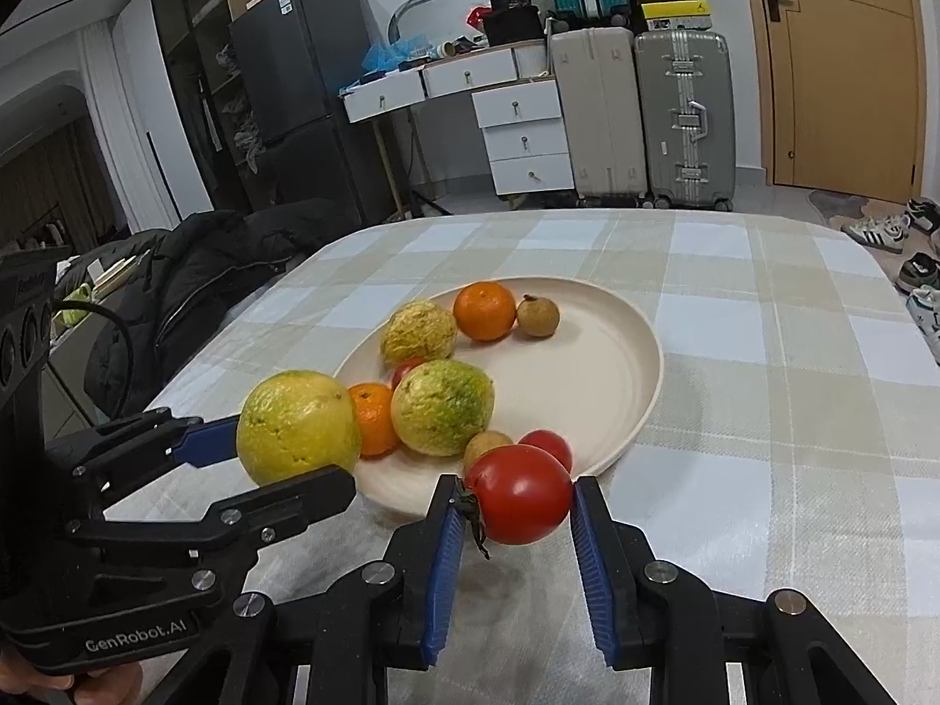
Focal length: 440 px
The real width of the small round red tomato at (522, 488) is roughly 27 millimeters.
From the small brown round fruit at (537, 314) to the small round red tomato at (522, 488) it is 191 millimeters.
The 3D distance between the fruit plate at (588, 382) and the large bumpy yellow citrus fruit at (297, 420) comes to 166 millimeters.
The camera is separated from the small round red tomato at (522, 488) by 114 millimeters.
